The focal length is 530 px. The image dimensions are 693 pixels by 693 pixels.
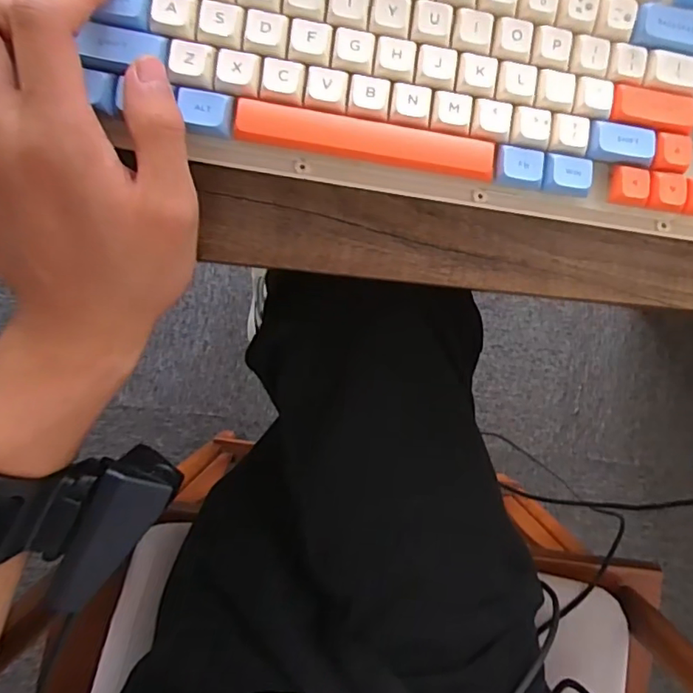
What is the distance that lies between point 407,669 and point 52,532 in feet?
0.73

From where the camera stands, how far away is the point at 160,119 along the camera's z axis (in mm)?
212

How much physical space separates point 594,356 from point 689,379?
22.1 cm

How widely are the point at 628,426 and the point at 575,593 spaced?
2.038 feet

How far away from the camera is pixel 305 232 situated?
0.26 m

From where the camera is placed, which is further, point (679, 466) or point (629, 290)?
point (679, 466)

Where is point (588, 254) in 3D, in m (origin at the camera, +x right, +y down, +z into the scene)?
(0.125, -0.047, 0.254)

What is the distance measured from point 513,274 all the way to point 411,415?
13.8 cm

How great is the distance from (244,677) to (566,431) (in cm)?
80.2

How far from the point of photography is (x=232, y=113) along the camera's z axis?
22.6 centimetres

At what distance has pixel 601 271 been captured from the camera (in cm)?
25.4

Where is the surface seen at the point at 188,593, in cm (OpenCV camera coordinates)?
(-11.2, 18.0, 42.9)

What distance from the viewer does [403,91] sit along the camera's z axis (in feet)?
0.73

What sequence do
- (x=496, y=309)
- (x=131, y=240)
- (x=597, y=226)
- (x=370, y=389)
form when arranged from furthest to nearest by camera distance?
(x=496, y=309) → (x=370, y=389) → (x=597, y=226) → (x=131, y=240)

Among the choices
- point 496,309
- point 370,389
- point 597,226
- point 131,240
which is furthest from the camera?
point 496,309

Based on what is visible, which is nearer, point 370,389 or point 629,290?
point 629,290

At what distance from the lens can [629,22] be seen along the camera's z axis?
21.5 cm

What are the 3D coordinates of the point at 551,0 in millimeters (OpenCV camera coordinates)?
(93, -157, 216)

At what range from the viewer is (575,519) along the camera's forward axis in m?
1.01

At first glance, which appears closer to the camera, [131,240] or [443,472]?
[131,240]

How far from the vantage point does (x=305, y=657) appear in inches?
14.00

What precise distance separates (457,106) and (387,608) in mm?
304

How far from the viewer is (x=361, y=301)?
34.8 centimetres
